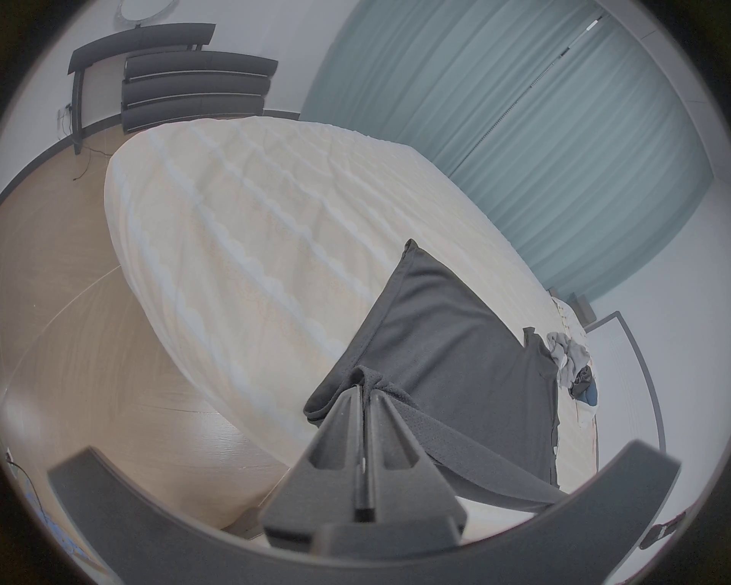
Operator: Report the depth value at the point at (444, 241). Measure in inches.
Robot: ~17.1 in.
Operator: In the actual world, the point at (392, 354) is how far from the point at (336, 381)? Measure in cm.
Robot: ~6.8 cm.
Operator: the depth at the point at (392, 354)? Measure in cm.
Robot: ~20.2 cm.
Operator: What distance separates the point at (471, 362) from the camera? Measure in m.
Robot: ~0.254 m.
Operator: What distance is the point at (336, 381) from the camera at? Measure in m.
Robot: ~0.162 m.
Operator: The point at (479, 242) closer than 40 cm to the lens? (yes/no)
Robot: No.
